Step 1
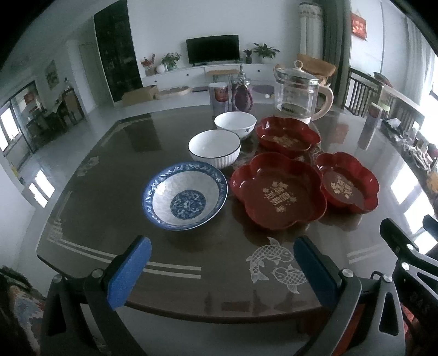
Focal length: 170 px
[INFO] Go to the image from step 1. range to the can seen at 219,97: 0.491 m
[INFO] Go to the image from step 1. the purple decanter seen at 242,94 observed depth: 0.478 m
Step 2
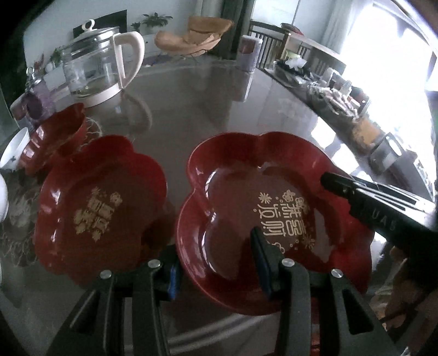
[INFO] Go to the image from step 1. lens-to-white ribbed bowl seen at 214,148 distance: 0.389 m
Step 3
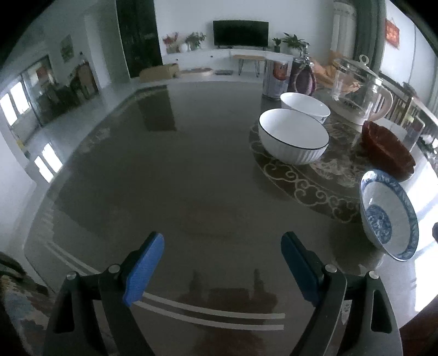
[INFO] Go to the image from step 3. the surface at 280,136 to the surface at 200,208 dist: 0.175 m
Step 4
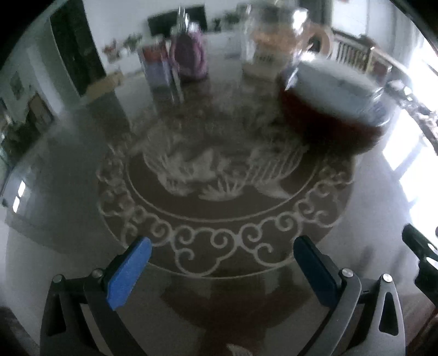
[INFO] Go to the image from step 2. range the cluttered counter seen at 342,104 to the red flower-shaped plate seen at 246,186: 0.591 m
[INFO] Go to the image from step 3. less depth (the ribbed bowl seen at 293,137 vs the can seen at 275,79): the ribbed bowl
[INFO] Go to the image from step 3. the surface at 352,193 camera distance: 0.216 m
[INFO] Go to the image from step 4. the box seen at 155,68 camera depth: 0.270 m
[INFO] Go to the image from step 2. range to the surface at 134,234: 0.157 m
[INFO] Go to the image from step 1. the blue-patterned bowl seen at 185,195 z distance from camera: 0.331 m
